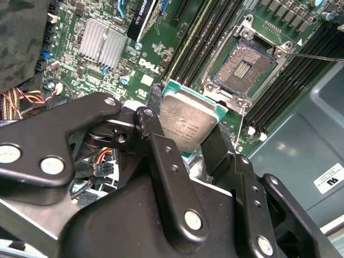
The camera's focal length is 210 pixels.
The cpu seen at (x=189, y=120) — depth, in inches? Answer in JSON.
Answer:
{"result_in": 5.8}
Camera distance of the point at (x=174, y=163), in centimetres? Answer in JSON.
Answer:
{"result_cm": 7.8}
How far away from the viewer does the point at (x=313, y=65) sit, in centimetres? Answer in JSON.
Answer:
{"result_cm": 24.6}
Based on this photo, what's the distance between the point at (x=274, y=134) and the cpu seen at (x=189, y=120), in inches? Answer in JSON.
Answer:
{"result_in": 7.8}
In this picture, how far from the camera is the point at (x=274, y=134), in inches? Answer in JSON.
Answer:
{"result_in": 11.6}
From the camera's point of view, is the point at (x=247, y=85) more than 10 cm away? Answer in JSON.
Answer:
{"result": true}
